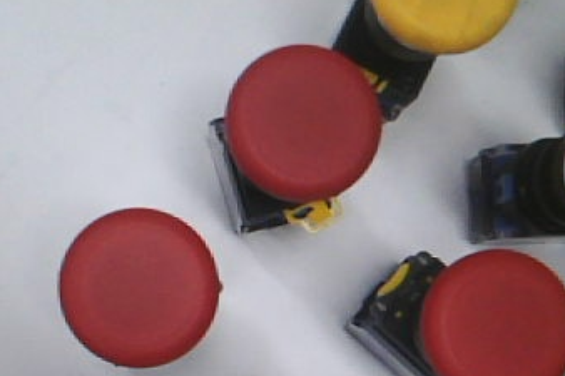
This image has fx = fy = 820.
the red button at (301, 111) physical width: 1.5 in.
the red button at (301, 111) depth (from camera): 7.8 in.
